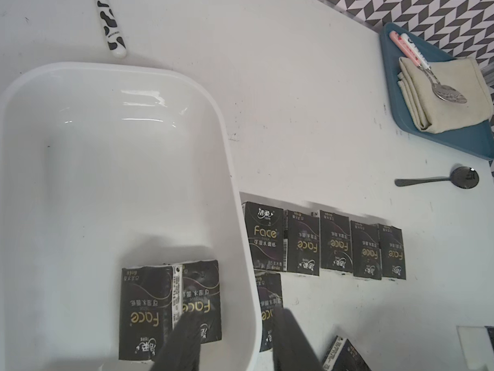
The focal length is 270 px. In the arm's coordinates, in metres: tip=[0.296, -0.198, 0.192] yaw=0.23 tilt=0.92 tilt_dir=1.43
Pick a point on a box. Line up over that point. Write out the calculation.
Box: at (105, 67)
Going straight down, the gripper lands at: (133, 284)
Error right in the picture ≈ -0.045 m
Error up in the picture ≈ 0.153 m
Picture right, in the arm's axes = (cos(yaw), sin(yaw)) = (cos(0.23), sin(0.23)) = (0.974, 0.228)
Picture up, in the arm's axes = (-sin(yaw), cos(yaw)) = (-0.228, 0.974)
Move = error right · picture right + error up · picture up = -0.045 · (0.974, 0.228) + 0.153 · (-0.228, 0.974) = (-0.079, 0.139) m
Goal = tip + move = (0.296, -0.198) + (-0.079, 0.139) = (0.217, -0.059) m
Distance to move = √((-0.079)² + 0.139²) = 0.160 m
Already lined up (within 0.02 m)? 0.160 ≥ 0.02, so no
